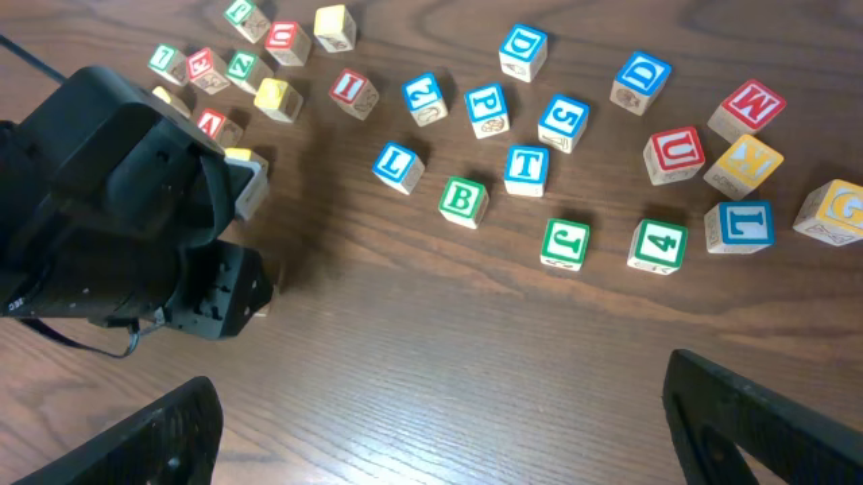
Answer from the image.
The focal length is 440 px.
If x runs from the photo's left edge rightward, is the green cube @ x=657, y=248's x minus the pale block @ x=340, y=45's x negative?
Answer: no
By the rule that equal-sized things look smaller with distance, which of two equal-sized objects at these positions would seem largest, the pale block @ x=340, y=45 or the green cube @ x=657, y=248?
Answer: the green cube
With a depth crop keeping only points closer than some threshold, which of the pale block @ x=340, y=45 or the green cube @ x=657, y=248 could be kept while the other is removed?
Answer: the green cube
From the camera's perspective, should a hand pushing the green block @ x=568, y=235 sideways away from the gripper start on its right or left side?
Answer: left
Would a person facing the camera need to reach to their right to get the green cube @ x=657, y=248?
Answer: no
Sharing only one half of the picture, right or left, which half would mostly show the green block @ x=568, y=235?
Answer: right
